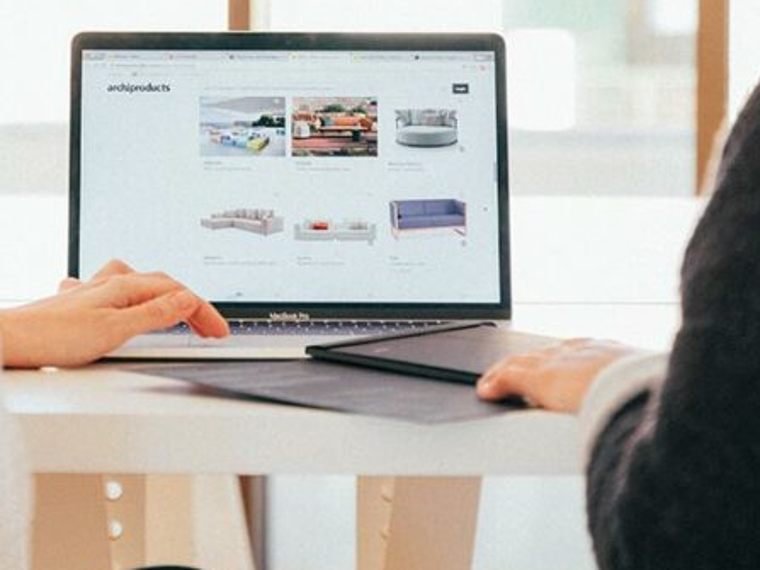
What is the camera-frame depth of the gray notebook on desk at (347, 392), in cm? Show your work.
Edges: (138, 366), (497, 415)
Actual size across the view ≈ 26.5 cm
Size in the image = sqrt((497 - 138)^2 + (415 - 366)^2) = 362 px
Focal length ≈ 1790 px
Depth = focal length * actual size / size in the image = 1790 * 26.5 / 362 = 131.0 cm
